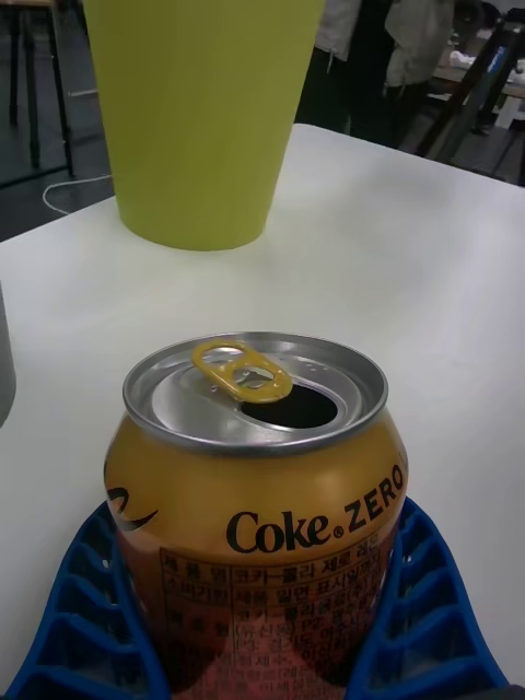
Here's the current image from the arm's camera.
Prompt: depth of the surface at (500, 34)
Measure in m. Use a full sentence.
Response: The estimated depth of the surface at (500, 34) from the camera is 1.002 m.

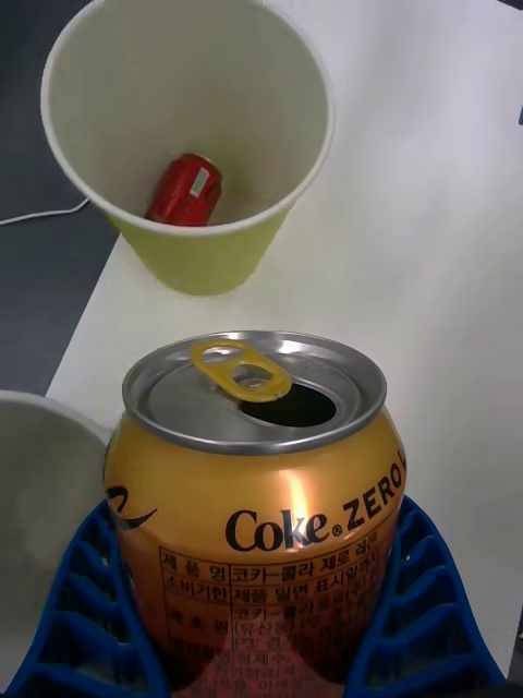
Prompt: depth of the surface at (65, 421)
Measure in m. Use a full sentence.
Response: The estimated depth of the surface at (65, 421) from the camera is 0.267 m.

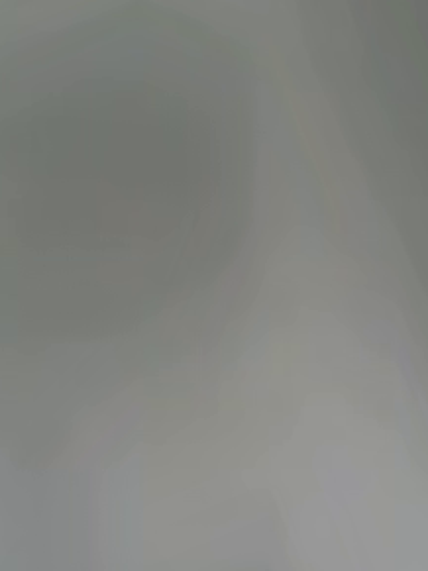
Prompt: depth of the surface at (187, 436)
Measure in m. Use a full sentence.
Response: The estimated depth of the surface at (187, 436) from the camera is 0.350 m.

